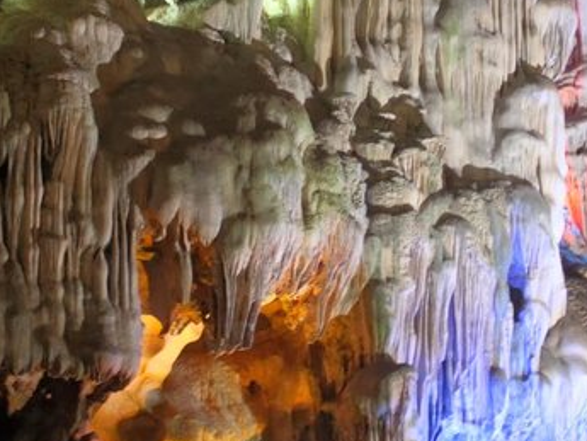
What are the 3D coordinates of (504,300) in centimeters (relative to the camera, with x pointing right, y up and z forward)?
(159, -60, 1100)

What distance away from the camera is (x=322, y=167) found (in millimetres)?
9792

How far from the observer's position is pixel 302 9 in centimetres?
1076

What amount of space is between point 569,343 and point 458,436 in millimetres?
1272

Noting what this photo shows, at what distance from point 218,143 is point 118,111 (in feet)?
2.09

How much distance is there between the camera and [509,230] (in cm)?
1120

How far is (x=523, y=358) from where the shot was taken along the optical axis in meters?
11.1

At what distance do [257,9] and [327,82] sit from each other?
34.0 inches

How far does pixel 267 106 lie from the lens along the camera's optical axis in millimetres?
9280

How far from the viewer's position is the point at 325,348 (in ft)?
36.0

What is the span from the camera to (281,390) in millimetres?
11199

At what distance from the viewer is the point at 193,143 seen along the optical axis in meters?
8.95

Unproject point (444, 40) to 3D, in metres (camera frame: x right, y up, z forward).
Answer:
(1.19, 1.43, 11.49)

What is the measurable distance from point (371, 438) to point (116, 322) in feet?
9.29

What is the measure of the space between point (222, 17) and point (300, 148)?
116 centimetres

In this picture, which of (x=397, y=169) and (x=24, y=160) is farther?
(x=397, y=169)

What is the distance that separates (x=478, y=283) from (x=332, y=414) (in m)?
1.46

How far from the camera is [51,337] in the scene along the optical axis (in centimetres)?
781

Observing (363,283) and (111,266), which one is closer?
(111,266)

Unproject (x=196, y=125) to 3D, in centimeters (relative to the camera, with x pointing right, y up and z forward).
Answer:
(-59, 59, 902)
